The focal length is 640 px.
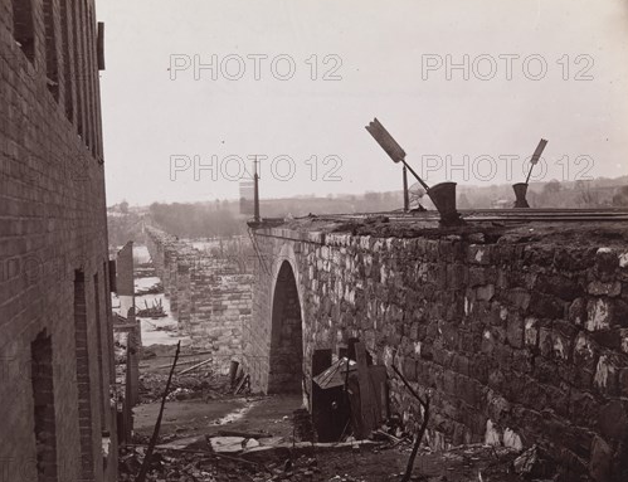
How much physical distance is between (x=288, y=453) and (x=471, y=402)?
224 cm

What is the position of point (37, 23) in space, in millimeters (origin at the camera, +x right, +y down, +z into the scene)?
(-1505, -1183, 3428)

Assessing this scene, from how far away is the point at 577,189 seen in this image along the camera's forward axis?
34.5 metres

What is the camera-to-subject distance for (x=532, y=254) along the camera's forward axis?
4655 millimetres

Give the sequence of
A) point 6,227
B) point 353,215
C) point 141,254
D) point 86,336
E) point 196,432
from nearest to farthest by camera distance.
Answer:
point 6,227 < point 86,336 < point 196,432 < point 353,215 < point 141,254

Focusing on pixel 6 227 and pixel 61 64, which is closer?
pixel 6 227

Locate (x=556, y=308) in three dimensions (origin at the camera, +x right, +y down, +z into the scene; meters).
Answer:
(1.65, 0.46, 4.41)

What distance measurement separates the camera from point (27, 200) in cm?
276

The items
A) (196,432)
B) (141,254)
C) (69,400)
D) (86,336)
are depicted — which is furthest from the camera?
(141,254)

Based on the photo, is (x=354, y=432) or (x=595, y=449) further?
(x=354, y=432)

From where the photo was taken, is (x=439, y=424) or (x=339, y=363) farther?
(x=339, y=363)

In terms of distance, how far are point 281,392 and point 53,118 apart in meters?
11.8

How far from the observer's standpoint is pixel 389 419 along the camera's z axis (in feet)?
23.9

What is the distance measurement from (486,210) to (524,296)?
19.1 feet

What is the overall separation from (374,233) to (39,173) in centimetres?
525

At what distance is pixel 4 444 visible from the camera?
216cm

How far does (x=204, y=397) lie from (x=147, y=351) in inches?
300

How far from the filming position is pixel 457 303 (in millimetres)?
5819

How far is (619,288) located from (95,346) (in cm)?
396

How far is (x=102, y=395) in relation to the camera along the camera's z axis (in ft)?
19.9

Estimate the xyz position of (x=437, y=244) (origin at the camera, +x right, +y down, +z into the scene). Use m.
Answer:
(1.17, 0.04, 6.12)

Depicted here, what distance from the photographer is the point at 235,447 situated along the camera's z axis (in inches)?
296

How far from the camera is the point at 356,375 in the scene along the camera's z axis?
7655mm
